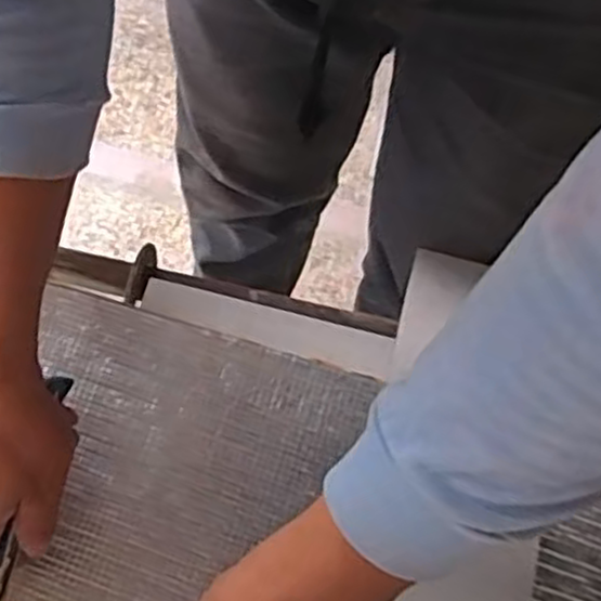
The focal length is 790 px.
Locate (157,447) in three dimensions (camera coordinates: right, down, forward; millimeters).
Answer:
(-102, 104, 549)

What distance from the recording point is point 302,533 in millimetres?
386

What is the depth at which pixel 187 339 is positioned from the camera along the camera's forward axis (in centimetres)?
57.6

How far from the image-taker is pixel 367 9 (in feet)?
1.691

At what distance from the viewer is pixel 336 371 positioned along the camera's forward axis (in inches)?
23.37

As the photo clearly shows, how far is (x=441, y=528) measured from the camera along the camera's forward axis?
342 mm

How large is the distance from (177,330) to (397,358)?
0.158 meters

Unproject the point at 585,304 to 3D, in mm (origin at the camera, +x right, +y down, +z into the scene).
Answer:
(93, 2, 297)

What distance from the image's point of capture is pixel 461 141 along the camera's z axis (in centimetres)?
58.1

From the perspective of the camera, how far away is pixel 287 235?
82.3cm

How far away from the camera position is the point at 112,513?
52.4 centimetres

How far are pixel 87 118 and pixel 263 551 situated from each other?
0.240 m

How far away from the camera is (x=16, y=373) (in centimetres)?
39.9

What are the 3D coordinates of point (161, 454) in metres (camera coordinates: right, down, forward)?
(-0.099, 0.109, 0.548)
